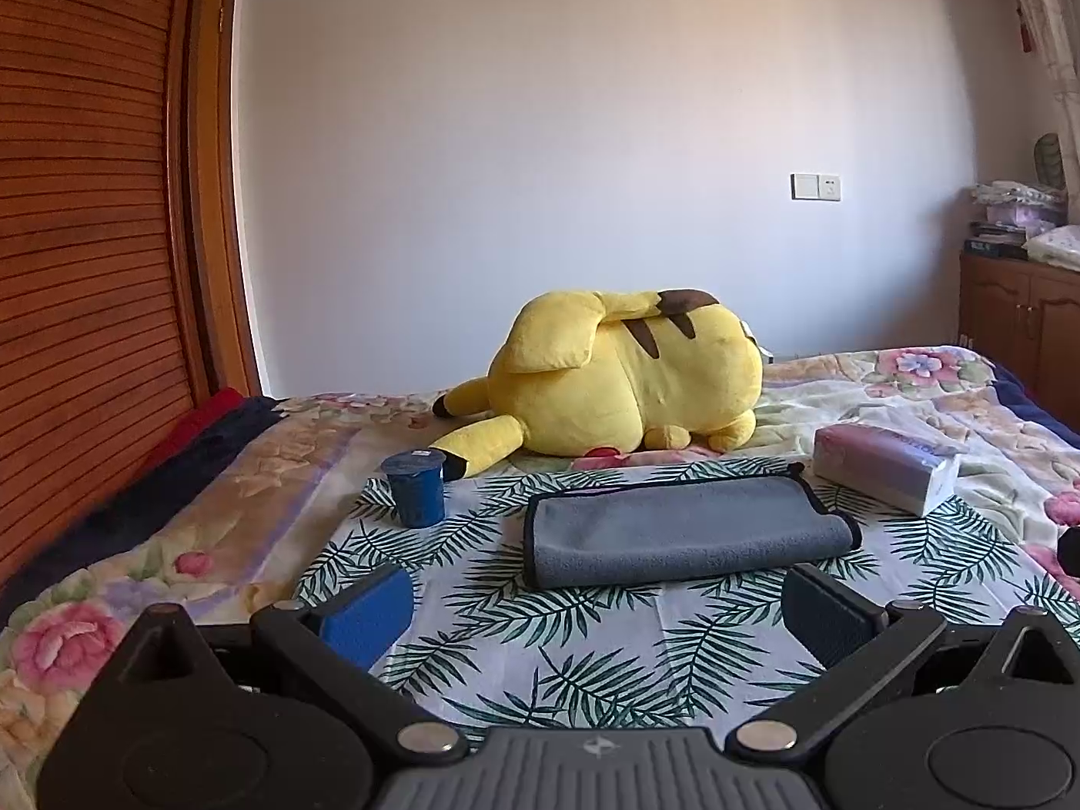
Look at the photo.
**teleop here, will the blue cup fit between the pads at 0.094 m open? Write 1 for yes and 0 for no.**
1

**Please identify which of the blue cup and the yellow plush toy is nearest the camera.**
In the depth comparison of the blue cup and the yellow plush toy, the closer one is the blue cup.

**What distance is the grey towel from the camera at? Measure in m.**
Relative to the camera, the grey towel sits at a depth of 0.497 m.

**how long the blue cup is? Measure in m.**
The estimated length of the blue cup is 0.078 m.

